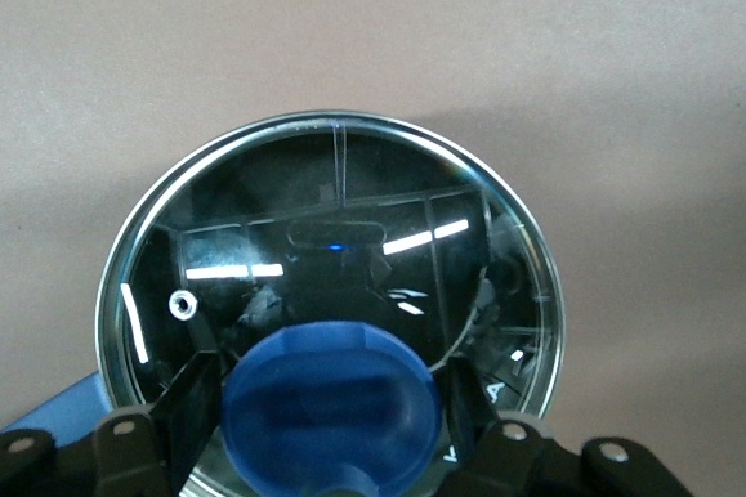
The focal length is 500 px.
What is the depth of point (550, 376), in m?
0.18
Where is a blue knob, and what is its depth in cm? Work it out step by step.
Position in the image: (329, 404)
Edges: (221, 419), (441, 408)
Size in pixels = √((441 − 221)² + (419 − 408)²) = 220 px
Actual size ≈ 6.1 cm
Depth = focal length × actual size ÷ size in pixels = 500 × 6.1 ÷ 220 = 13.9 cm
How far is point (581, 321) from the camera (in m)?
0.27
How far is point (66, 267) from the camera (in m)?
0.26
